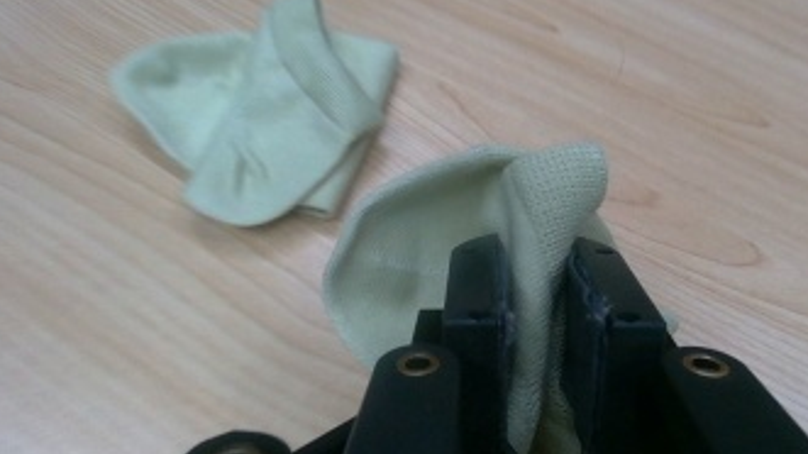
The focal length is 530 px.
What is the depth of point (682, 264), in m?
0.187
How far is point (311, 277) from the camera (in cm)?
17.7
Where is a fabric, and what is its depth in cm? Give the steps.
Position in the image: (257, 106)
Edge pixels: (172, 156), (394, 73)
Apparent span = √((394 - 172)² + (156 - 73)²) = 237 px
Real span ≈ 8.7 cm
Depth = focal length · real span / apparent span = 530 · 8.7 / 237 = 19.5 cm
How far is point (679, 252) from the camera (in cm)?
18.9
